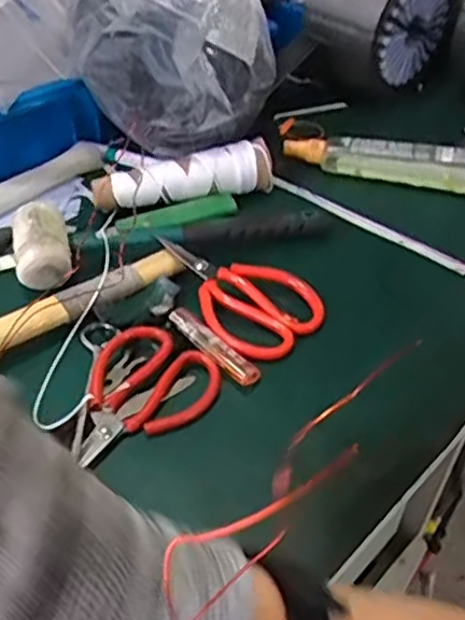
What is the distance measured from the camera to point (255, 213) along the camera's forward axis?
64.5 centimetres

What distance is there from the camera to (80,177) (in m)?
0.732

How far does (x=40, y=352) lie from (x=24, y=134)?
0.240 m

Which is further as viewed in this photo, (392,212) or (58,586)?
(392,212)

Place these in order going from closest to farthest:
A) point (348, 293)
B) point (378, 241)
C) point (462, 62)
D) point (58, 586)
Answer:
point (58, 586)
point (348, 293)
point (378, 241)
point (462, 62)

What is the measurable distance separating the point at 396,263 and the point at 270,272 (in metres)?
0.115

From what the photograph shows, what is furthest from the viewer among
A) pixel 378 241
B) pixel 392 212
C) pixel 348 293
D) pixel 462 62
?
pixel 462 62

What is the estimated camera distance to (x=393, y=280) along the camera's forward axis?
59.7 cm

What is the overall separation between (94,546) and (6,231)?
1.586 ft

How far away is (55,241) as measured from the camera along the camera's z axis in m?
0.582

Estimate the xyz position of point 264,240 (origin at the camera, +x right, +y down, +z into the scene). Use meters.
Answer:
(0.028, -0.062, 0.632)

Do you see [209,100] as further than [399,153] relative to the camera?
No

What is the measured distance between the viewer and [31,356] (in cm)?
60.6

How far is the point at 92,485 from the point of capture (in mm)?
183

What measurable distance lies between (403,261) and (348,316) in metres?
0.091

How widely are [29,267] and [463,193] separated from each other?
0.433 metres

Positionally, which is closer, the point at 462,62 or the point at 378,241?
the point at 378,241

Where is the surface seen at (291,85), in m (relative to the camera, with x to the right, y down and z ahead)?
(0.069, -0.270, 0.870)

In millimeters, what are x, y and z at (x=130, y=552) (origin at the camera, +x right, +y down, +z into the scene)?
(-28, 66, 180)

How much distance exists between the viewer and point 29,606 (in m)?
0.157

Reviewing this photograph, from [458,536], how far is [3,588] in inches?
53.56

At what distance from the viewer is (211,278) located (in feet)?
1.909

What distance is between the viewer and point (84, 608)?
0.166m
